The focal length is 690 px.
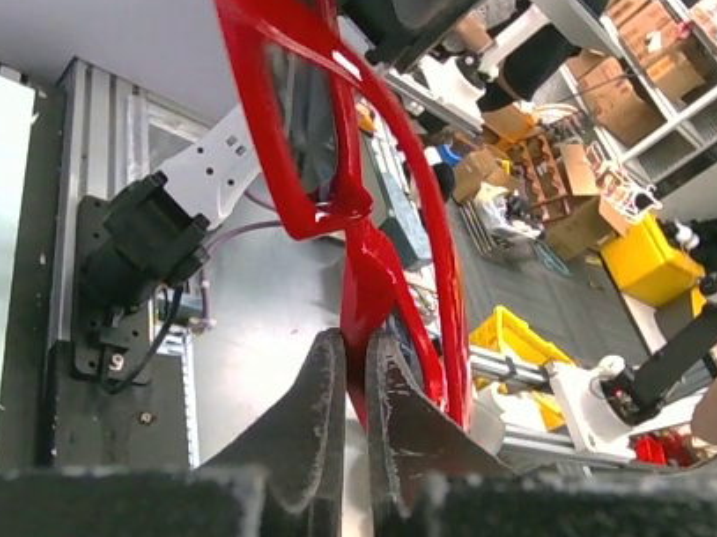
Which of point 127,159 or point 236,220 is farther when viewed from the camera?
point 236,220

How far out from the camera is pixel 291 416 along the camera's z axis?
9.6 cm

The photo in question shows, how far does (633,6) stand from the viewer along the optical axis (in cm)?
391.1

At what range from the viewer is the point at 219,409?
2.157 ft

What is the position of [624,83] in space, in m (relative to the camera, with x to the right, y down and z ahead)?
(1.549, -1.078, 3.951)

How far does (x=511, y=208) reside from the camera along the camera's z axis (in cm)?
322.7

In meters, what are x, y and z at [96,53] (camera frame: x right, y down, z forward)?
(-0.306, -0.251, 0.794)

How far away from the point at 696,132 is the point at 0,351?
4.07 meters

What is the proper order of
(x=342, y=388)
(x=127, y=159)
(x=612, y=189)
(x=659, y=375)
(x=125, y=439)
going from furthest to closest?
1. (x=612, y=189)
2. (x=659, y=375)
3. (x=127, y=159)
4. (x=125, y=439)
5. (x=342, y=388)

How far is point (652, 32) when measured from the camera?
3.84 m

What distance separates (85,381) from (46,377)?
0.03 m

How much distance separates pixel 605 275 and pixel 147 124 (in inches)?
144.20

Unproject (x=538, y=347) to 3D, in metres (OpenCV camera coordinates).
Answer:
(0.643, 0.282, 2.466)

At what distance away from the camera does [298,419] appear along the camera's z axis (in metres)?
0.10

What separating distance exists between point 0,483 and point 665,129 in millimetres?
4251

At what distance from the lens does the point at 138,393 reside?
23.82 inches

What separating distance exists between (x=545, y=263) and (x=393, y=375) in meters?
3.53

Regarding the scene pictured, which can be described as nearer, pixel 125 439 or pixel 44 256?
pixel 125 439

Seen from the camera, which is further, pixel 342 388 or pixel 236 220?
pixel 236 220

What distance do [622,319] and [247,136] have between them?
3.69 metres

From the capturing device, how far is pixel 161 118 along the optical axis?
2.766ft

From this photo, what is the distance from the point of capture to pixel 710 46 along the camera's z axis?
3.64 m

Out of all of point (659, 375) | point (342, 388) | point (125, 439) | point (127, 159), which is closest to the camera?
point (342, 388)
